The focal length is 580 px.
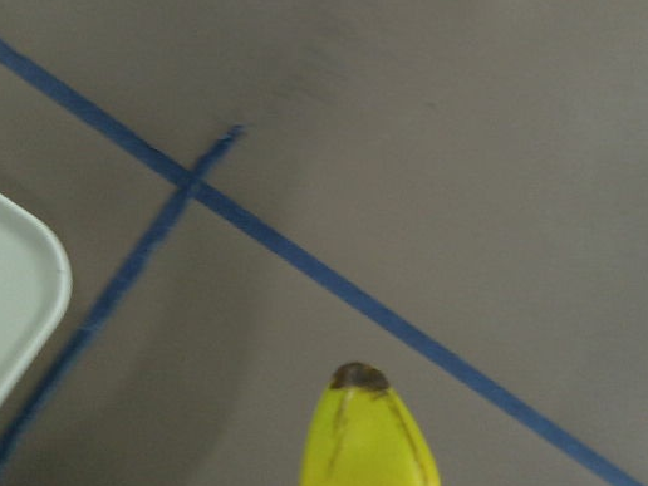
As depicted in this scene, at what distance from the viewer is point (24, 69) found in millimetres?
283

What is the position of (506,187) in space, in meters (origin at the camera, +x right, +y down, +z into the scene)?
(0.090, -0.027, 0.290)

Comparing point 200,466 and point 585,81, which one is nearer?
point 200,466

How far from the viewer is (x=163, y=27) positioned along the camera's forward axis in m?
0.290

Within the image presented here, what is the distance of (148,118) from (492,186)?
172 mm

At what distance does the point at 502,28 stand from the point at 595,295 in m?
0.142

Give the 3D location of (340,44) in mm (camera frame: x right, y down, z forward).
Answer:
(8, -100, 294)

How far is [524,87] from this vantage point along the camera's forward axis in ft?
0.971

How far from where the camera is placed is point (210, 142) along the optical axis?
28.5 centimetres

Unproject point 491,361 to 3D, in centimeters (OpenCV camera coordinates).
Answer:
(8.0, 5.7, 28.1)

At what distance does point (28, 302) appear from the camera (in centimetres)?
27.0

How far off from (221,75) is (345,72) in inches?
2.43

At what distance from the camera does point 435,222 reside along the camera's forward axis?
0.941 ft

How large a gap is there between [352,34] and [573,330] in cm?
18.3

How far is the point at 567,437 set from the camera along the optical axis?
0.914 ft

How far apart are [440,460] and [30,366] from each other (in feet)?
0.640

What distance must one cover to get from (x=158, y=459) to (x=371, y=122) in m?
0.189

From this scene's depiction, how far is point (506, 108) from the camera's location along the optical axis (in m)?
0.294

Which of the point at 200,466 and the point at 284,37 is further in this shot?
the point at 284,37

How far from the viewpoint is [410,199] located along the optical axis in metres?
0.287
